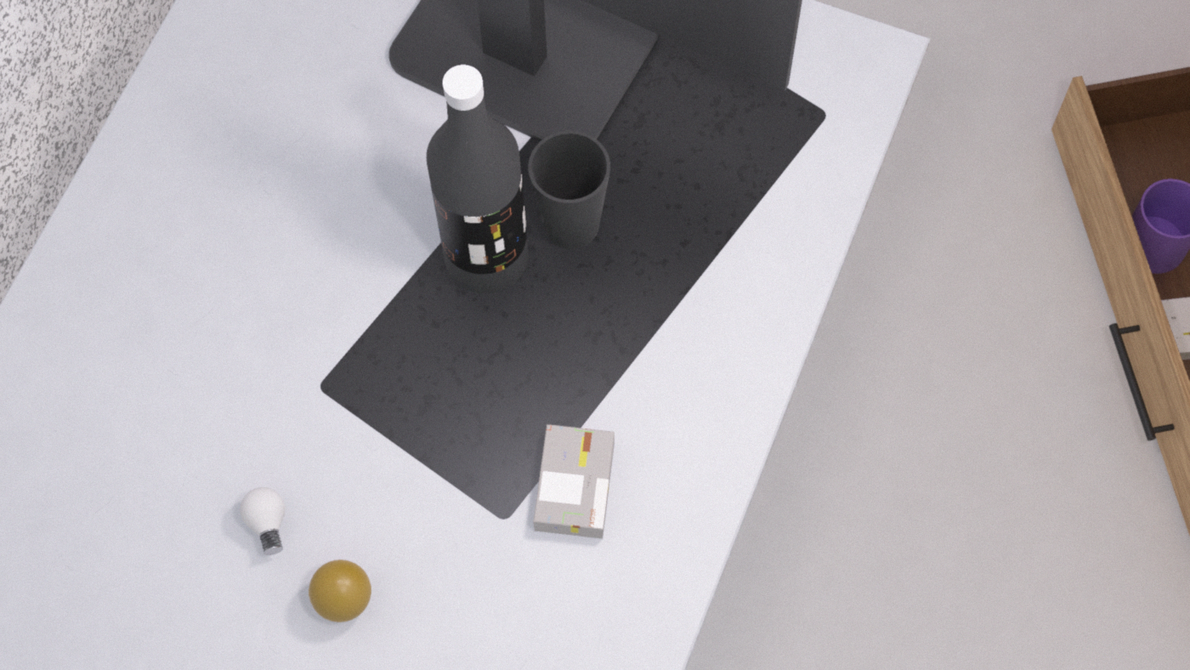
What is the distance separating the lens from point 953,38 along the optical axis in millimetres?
2629

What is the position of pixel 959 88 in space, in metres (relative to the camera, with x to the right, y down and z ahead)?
(0.489, -0.332, 2.598)

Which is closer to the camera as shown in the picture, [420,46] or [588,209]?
[588,209]

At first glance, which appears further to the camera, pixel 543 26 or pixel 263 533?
pixel 543 26

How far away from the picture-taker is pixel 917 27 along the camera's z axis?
8.649 ft

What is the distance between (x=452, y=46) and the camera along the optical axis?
182.3cm

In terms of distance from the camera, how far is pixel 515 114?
179.3 cm

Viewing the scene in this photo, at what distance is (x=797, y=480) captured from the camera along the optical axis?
2.377 m

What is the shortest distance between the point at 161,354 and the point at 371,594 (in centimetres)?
30.3

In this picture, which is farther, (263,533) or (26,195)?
(26,195)

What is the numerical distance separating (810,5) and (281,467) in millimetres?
667

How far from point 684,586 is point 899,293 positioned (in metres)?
0.949

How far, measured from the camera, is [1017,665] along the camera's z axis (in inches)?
89.87

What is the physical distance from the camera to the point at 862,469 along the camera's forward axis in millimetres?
2382

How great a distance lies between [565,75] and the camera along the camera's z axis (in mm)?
1809

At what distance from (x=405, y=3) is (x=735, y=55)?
371mm

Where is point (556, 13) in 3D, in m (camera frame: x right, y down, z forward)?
(-0.037, -0.306, 1.837)

